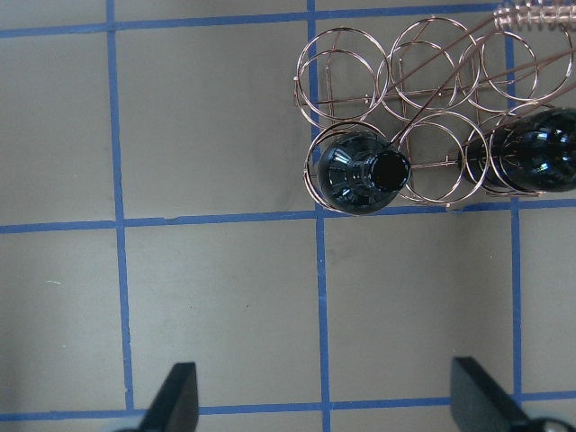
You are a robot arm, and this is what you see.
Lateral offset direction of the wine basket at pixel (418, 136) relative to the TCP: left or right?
Right
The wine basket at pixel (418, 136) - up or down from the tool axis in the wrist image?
Up
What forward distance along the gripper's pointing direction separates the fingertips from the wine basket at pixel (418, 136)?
355 mm
